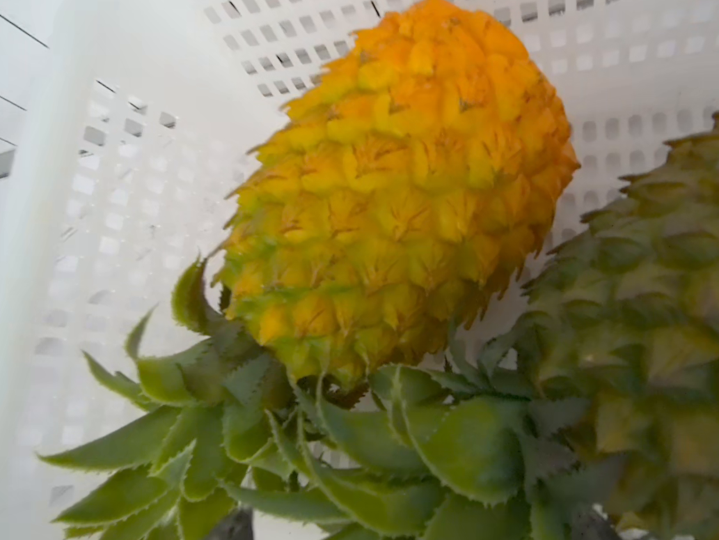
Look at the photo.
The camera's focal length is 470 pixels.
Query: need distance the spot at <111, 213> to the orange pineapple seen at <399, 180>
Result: 6.4 inches.
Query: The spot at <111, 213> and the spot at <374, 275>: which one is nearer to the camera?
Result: The spot at <374, 275>.
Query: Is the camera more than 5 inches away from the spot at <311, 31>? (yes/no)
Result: Yes.
